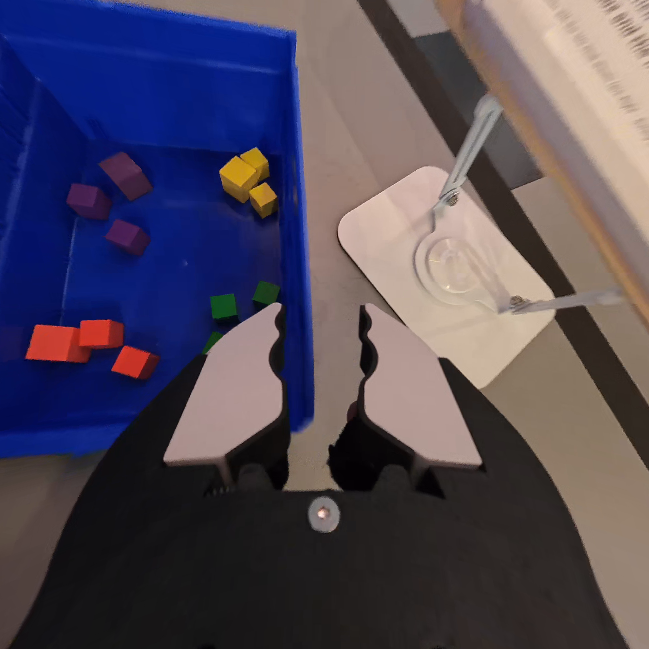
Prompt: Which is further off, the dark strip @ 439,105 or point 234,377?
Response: The dark strip @ 439,105

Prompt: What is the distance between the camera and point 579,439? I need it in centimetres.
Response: 27.7 centimetres

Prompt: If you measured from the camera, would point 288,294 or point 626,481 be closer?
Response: Point 288,294

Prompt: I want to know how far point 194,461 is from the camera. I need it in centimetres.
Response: 6.2 centimetres

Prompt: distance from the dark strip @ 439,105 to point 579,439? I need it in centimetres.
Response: 42.4 centimetres

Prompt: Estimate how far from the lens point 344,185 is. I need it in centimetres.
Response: 30.4 centimetres

